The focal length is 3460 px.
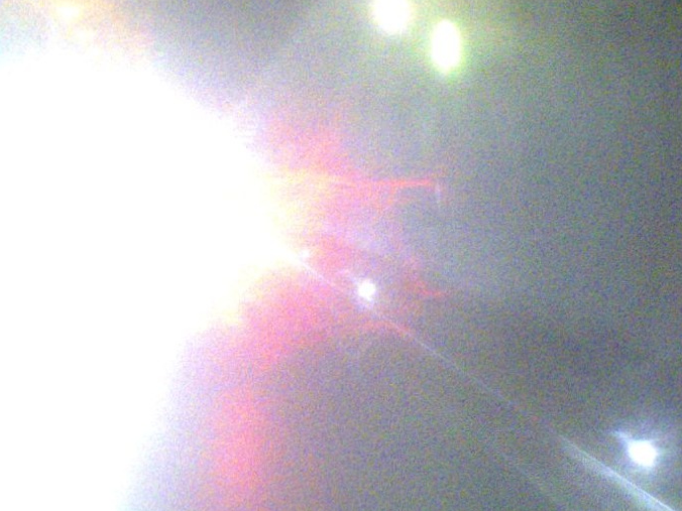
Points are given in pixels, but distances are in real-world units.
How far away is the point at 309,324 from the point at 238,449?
1.08 m

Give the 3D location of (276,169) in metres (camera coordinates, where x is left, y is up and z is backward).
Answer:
(0.49, 0.64, -26.04)

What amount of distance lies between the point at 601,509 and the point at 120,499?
1077cm

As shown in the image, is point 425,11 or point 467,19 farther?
point 425,11

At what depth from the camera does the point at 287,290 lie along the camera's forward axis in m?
25.9

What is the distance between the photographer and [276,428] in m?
26.0

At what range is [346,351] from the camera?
26.0 metres

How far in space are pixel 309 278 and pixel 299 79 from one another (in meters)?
1.49

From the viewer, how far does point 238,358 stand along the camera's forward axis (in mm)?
25963

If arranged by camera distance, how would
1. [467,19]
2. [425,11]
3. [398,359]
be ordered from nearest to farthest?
[398,359]
[467,19]
[425,11]

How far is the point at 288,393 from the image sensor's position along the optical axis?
1023 inches

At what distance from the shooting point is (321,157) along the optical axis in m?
26.0

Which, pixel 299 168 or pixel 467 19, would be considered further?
pixel 467 19

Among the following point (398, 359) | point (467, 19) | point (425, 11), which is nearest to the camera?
point (398, 359)

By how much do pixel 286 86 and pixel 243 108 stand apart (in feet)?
1.18

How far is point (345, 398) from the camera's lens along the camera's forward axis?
2609 centimetres

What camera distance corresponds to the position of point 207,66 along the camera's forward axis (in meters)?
25.9

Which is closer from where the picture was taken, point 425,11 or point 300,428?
point 300,428

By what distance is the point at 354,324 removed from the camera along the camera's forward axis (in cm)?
2580

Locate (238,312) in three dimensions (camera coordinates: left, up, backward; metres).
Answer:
(0.77, -0.43, -26.04)

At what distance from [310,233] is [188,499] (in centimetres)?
219

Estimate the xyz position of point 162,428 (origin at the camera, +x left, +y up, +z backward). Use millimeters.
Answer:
(1337, -1300, -26000)

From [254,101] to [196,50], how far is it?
576 mm
